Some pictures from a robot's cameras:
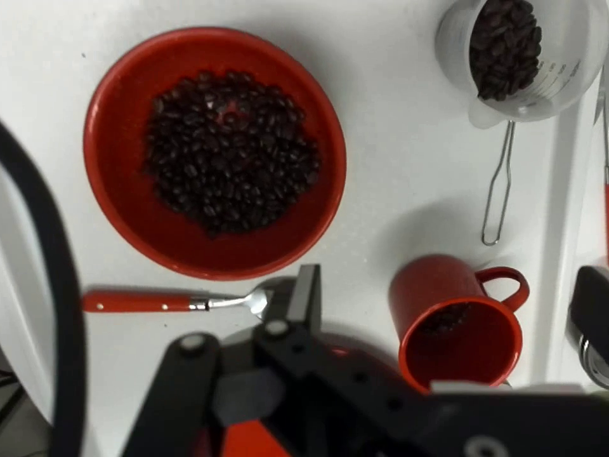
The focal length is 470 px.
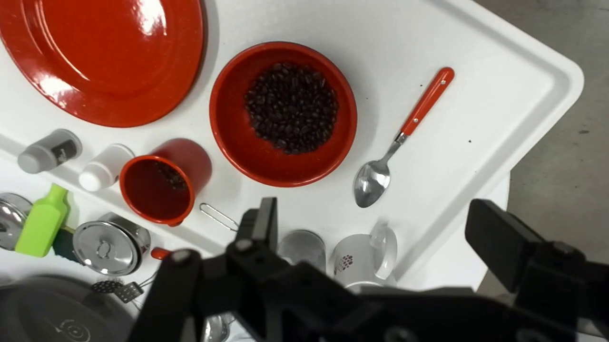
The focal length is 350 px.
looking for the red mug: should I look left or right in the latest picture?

Left.

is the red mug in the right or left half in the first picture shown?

Right.

